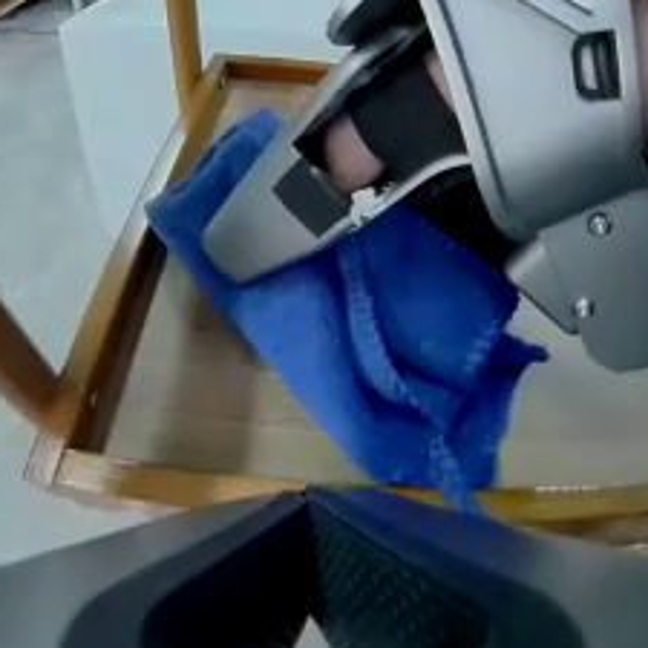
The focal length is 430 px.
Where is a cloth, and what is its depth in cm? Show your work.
Location: (364, 312)
Edges: (284, 381), (436, 228)
Span in pixels = sqrt((436 - 284)^2 + (381 - 228)^2) = 216 px
Real span ≈ 7.2 cm
Distance from the camera = focal length * real span / span in pixels = 430 * 7.2 / 216 = 14.3 cm
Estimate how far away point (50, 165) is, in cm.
136.6
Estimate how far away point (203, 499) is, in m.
0.116
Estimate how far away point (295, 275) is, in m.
0.147
